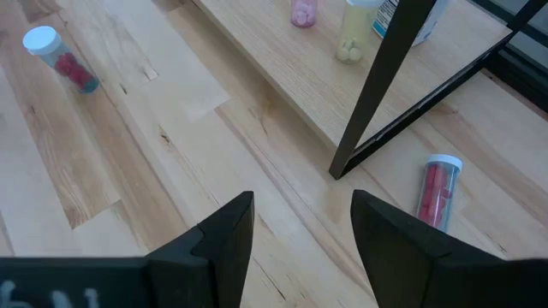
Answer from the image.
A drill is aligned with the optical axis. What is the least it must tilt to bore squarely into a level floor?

24°.

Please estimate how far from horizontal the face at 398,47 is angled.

89°.

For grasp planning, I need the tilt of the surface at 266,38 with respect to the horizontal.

1°.

